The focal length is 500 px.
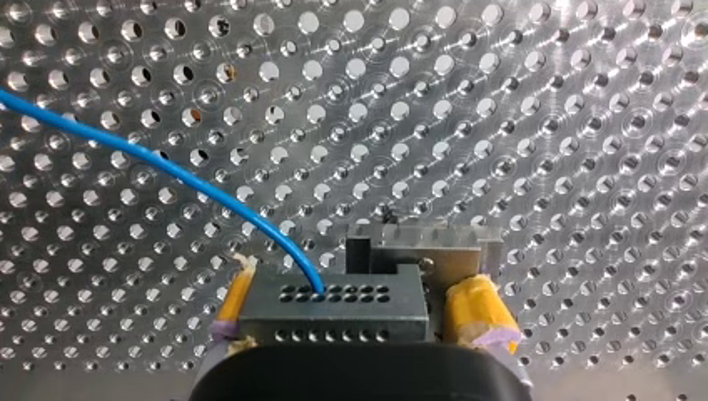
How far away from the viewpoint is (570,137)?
0.781ft

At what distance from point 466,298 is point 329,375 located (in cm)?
5.1

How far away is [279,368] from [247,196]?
18.7 cm

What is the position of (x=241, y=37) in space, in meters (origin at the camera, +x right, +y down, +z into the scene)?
(-0.051, -0.079, 0.225)

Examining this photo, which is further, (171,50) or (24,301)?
(24,301)

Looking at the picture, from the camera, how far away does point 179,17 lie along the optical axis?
0.731 ft

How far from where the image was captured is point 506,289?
0.901ft

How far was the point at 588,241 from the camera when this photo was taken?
0.852 feet

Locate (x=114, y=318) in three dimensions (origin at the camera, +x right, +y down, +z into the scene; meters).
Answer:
(-0.140, 0.060, 0.292)

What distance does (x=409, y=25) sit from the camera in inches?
8.68

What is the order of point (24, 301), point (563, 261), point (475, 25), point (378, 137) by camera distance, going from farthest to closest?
point (24, 301), point (563, 261), point (378, 137), point (475, 25)

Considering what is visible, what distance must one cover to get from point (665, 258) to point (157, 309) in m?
0.28

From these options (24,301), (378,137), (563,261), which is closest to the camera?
(378,137)

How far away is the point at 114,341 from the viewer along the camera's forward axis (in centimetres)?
30.0

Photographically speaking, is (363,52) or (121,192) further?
(121,192)

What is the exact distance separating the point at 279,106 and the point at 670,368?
0.26 m

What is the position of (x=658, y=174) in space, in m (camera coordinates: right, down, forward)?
(0.146, -0.019, 0.244)

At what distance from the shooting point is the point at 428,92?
0.23 m

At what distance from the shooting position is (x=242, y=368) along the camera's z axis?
0.08 metres

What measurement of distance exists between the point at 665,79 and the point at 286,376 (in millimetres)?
226

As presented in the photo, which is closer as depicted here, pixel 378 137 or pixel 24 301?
pixel 378 137

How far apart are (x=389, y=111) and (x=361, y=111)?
0.044ft

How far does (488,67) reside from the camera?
22.6 cm
